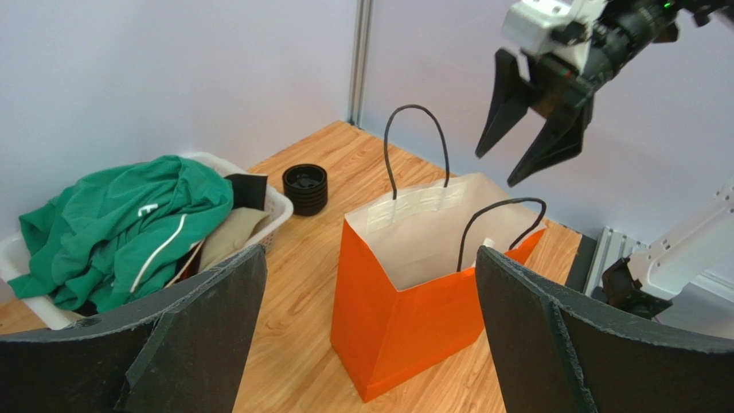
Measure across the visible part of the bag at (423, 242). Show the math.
Actual size ≈ 31.4 cm
Edges: (345, 368), (466, 175)
Apparent size = √((466 - 345)² + (368 - 175)²) = 228 px
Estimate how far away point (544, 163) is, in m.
0.39
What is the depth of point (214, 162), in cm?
70.7
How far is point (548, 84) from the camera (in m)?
0.34
